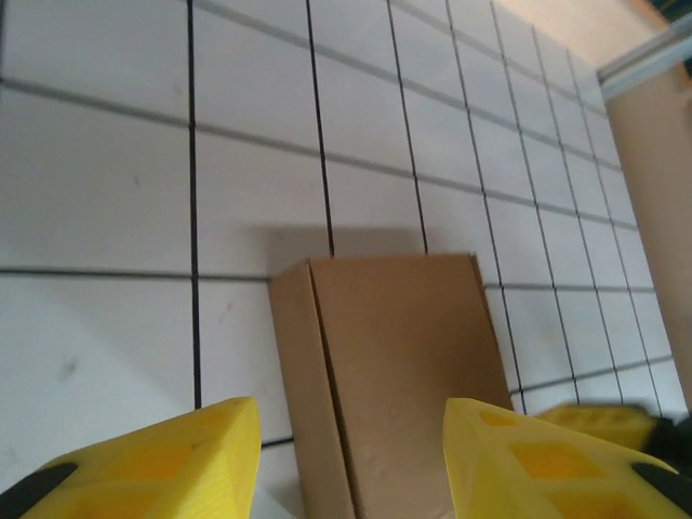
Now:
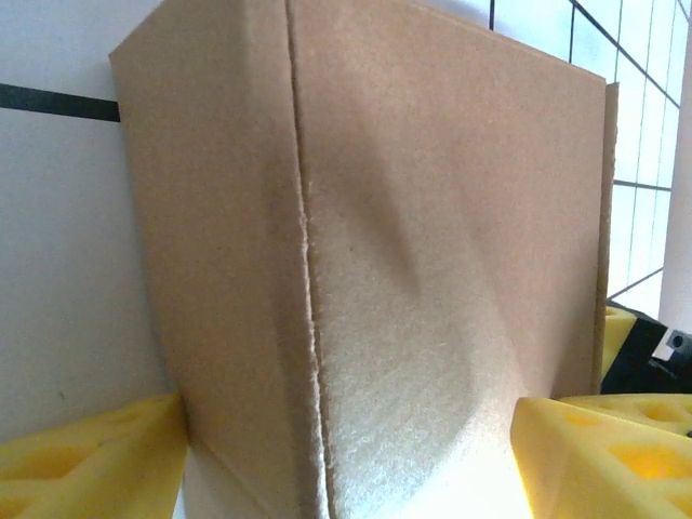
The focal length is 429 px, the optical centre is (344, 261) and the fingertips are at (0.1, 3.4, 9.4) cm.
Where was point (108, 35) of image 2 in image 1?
[269, 255]
